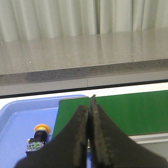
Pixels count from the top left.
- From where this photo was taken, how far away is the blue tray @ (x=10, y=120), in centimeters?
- 52.4 cm, roughly.
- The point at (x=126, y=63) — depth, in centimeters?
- Depth: 59.1 cm.
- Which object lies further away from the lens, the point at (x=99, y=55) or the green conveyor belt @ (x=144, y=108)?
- The point at (x=99, y=55).
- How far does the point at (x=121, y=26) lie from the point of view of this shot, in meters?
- Roughly 1.132 m from the viewpoint.
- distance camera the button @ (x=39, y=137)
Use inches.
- Roughly 15.8 in.
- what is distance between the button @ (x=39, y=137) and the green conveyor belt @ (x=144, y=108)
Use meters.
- roughly 0.248 m
